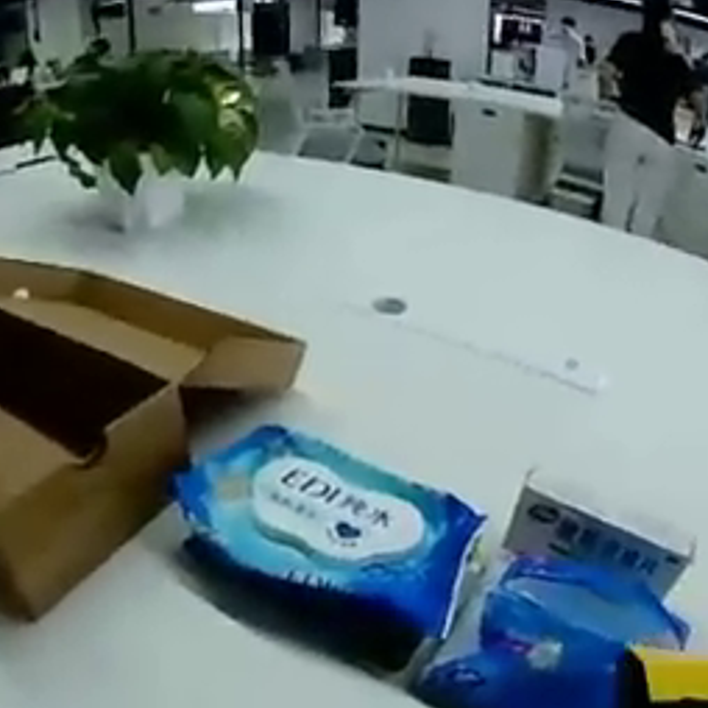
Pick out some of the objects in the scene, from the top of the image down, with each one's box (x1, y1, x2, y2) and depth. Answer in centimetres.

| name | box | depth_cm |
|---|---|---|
| green potted plant | [22, 42, 259, 229] | 74.6 |
| gray chair | [544, 98, 610, 220] | 253.7 |
| gray chair | [293, 109, 365, 164] | 285.9 |
| blue wet wipes pack | [176, 426, 485, 669] | 32.1 |
| small white box | [505, 468, 694, 597] | 31.8 |

